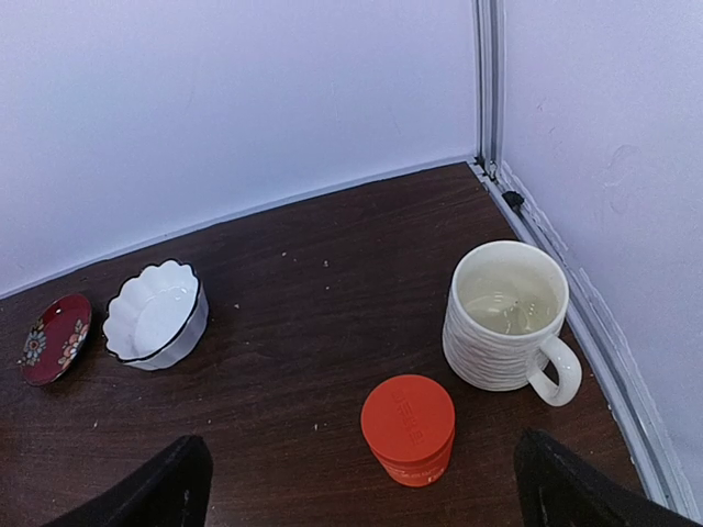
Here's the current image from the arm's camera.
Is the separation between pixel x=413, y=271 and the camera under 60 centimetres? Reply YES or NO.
YES

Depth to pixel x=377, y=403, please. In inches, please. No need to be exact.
Roughly 8 inches from the viewpoint.

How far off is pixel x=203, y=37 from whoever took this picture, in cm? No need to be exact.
36 centimetres or so.

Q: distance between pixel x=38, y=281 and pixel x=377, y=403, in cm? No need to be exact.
It's about 72 centimetres.

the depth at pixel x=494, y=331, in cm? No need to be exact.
32 centimetres.

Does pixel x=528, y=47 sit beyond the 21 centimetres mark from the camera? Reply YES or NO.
YES

